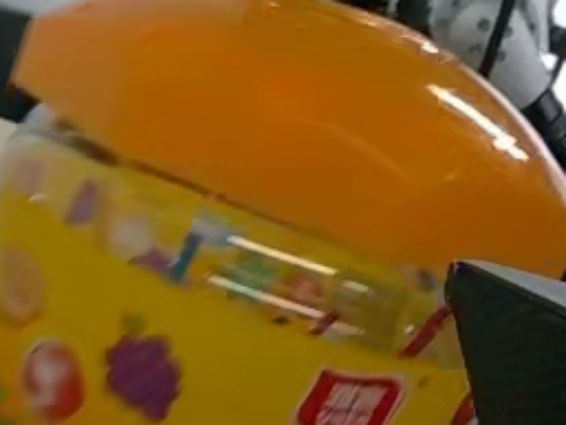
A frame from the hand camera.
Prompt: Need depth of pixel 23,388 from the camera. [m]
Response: 0.171m

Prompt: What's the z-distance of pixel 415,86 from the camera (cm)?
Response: 17.0cm

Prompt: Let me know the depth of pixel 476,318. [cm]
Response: 10.3cm

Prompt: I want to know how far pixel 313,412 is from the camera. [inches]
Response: 6.4in

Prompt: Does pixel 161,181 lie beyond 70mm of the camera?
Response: Yes

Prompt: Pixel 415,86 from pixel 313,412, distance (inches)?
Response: 2.5in

